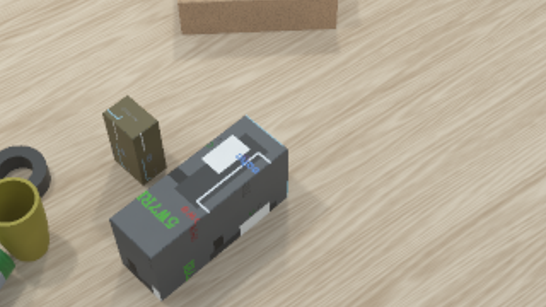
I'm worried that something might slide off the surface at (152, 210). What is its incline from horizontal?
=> 0 degrees
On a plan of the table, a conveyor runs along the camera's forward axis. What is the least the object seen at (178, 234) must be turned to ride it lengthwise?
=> 46 degrees
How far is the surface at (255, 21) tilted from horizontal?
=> 90 degrees
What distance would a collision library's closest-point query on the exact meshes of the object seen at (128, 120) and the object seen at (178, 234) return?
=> 5.1 centimetres
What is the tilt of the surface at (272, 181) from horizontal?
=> 90 degrees
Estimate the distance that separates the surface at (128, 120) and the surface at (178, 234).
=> 12.9 centimetres
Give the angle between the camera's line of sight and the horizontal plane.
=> 54 degrees
